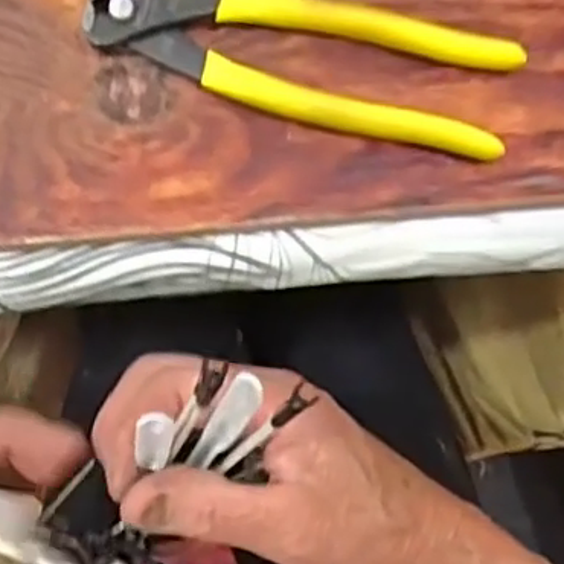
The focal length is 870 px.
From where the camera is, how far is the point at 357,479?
0.30m

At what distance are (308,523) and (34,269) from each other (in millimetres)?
156

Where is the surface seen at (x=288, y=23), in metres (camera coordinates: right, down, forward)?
(0.002, -0.100, 0.351)

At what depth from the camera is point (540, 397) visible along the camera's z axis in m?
0.62

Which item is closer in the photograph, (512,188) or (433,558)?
(433,558)

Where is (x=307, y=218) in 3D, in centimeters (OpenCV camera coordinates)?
(0.9, -2.4, 34.6)

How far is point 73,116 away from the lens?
1.146 feet

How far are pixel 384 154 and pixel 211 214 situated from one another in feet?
0.23

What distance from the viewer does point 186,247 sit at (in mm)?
356

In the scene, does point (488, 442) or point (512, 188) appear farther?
point (488, 442)

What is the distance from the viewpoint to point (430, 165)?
350mm

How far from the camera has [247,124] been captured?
0.35m

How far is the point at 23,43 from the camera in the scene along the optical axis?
1.168 feet

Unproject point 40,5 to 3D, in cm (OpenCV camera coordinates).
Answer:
(-9.9, -11.3, 35.9)

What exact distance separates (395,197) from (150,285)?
0.346 feet

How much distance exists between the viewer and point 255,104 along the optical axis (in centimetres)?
34.8

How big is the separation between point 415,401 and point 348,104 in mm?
282

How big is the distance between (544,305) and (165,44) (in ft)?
1.08

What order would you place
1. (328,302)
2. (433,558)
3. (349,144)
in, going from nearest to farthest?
(433,558)
(349,144)
(328,302)

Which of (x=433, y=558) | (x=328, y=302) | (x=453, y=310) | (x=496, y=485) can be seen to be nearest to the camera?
(x=433, y=558)

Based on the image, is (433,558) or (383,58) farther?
(383,58)

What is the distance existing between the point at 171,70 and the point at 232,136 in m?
0.04

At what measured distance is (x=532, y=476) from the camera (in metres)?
1.08
